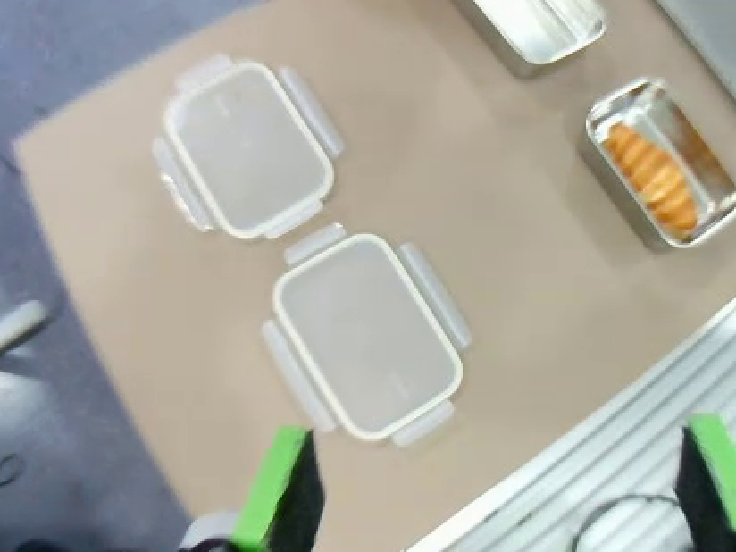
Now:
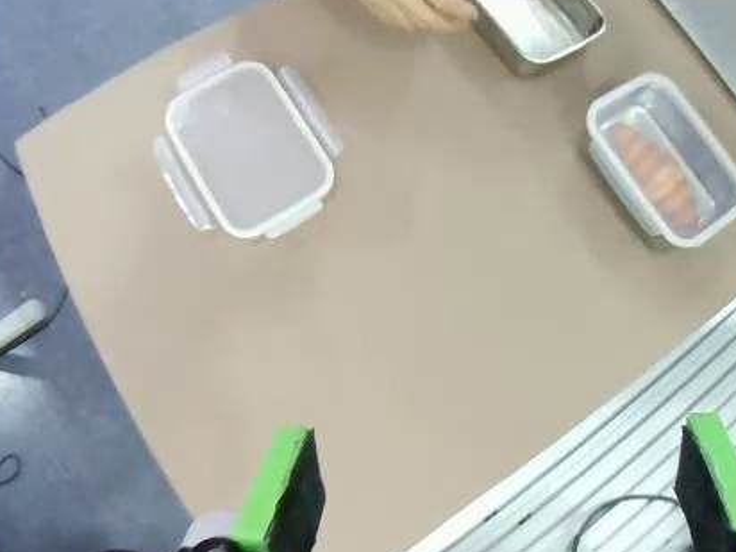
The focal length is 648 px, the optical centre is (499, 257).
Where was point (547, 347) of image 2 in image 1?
[547, 347]
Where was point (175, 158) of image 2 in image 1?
[176, 159]
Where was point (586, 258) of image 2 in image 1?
[586, 258]
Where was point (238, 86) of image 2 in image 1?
[238, 87]
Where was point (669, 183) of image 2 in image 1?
[667, 184]
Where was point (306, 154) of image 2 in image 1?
[306, 154]
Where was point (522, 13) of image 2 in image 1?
[522, 14]
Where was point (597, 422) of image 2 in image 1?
[596, 422]
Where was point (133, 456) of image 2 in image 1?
[132, 456]
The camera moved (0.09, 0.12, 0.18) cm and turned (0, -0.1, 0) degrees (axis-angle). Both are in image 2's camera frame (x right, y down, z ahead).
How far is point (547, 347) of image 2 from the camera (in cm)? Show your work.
In image 1: (547, 347)
Lens distortion: small
Corrected for the turn = (547, 347) rotated by (0, 0.1, 0) degrees = (548, 347)
Shift in x = 548 - 547 = 1 px, too small to triangulate
Depth: about 66.2 cm
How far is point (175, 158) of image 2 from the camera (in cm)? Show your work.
In image 1: (176, 159)
Lens distortion: too large to triangulate
Depth: about 61.9 cm
